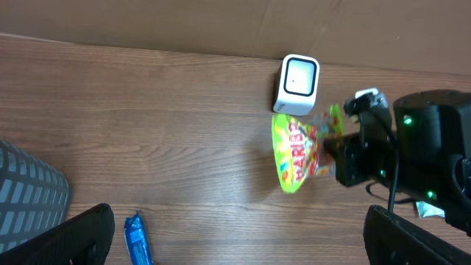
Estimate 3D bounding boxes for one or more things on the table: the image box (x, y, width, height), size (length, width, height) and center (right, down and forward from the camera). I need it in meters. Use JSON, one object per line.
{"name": "white cube", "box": [273, 54, 47, 62], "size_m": [0.114, 0.093, 0.089], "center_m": [0.139, -0.106, 0.574]}

